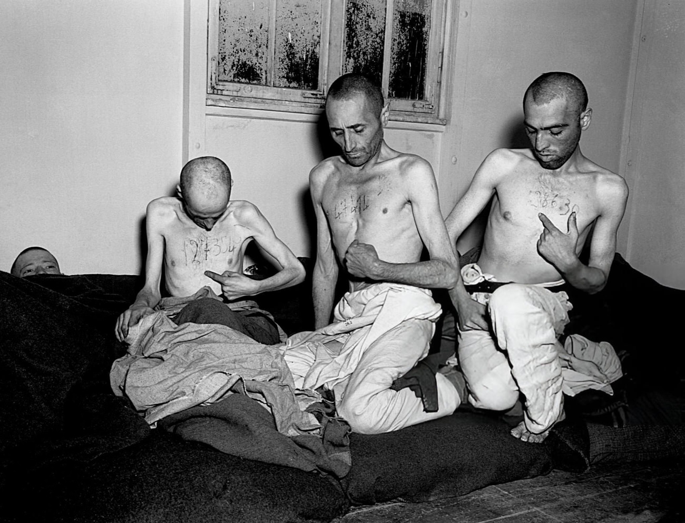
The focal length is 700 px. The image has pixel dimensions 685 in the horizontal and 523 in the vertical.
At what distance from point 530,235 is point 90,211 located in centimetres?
248

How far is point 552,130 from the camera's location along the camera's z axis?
117 inches

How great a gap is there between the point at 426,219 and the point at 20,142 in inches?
91.4

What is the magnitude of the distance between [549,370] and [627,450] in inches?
18.6

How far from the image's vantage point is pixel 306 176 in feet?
14.7

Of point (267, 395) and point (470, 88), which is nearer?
point (267, 395)

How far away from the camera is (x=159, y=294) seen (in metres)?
3.33

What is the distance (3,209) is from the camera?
384 cm

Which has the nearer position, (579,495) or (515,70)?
(579,495)

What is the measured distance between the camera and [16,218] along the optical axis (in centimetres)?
388

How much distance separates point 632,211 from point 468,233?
53.2 inches

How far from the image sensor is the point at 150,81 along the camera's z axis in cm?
404

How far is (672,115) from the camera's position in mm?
4887

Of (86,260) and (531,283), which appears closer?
(531,283)

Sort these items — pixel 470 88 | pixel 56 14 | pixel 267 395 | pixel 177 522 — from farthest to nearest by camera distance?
pixel 470 88 → pixel 56 14 → pixel 267 395 → pixel 177 522

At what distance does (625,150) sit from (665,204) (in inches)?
22.2

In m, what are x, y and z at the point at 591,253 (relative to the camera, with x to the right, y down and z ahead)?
(1.12, -0.04, 3.14)

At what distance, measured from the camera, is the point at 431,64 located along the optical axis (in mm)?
4660

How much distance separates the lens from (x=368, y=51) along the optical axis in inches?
175

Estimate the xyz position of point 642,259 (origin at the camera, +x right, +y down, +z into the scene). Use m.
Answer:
(2.21, -0.02, 5.15)

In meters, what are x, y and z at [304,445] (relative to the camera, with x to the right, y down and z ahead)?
(-0.13, 0.62, 2.35)

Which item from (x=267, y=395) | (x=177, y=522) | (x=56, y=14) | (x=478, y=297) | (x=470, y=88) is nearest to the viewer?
(x=177, y=522)

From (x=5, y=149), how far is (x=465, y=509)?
9.91 ft
